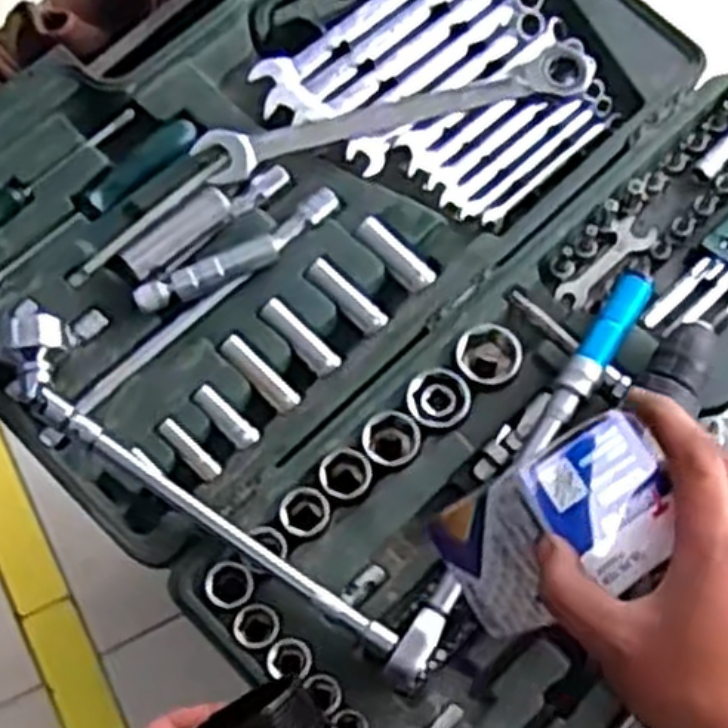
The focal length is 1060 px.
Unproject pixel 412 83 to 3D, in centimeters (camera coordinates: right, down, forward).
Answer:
(3.5, -20.3, 78.4)

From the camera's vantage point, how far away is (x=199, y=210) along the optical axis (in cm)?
72.9

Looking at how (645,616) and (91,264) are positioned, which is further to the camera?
(91,264)

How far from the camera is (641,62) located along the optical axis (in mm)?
781

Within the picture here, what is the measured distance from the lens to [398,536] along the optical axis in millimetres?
658

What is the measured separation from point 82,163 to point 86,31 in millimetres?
146

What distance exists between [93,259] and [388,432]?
0.235 m

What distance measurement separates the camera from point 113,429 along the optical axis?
0.682 m

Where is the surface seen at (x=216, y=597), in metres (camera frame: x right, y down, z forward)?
(-0.089, 0.141, 0.641)

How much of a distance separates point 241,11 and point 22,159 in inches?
7.75

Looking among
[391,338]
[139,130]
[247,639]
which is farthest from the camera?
[139,130]

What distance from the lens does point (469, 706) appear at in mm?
618

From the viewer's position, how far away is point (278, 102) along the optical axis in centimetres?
77.0

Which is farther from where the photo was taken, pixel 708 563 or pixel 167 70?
pixel 167 70

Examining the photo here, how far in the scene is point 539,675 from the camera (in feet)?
2.045

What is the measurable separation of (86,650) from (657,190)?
42.13 inches

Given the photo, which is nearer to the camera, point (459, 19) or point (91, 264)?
point (91, 264)

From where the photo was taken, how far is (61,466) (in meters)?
0.687

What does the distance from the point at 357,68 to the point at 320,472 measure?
312mm

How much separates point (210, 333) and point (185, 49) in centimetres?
23.8

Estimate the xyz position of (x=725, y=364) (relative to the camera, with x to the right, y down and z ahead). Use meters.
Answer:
(0.238, 0.000, 0.689)

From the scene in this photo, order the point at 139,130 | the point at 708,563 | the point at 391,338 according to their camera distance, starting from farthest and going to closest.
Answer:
the point at 139,130
the point at 391,338
the point at 708,563

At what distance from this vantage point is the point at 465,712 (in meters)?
0.616
